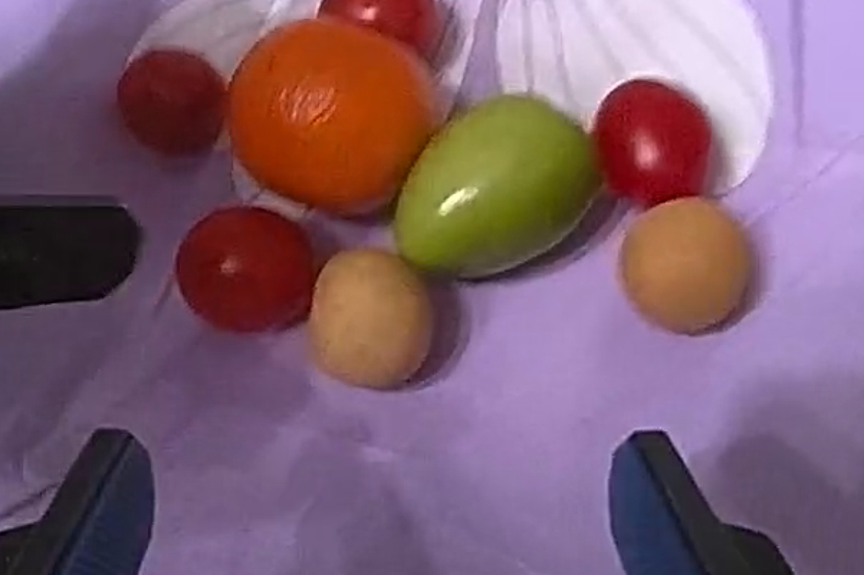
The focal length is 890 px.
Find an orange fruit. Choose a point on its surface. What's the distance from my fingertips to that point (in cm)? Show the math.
Where the fingertips would meet: at (400, 469), depth ~ 12.9 cm
Orange fruit: at (329, 104), depth ~ 17.7 cm
Ahead = object depth - fingertip depth = 17.7 - 12.9 = 4.8 cm
Right of the fingertips ~ -1.4 cm
Down from the fingertips ~ -6.1 cm
Total distance = sqrt(ahead**2 + right**2 + down**2) = sqrt(4.8**2 + (-1.4)**2 + (-6.1)**2) = 7.9 cm
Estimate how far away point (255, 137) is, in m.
0.184
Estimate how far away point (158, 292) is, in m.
0.195
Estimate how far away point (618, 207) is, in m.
0.186
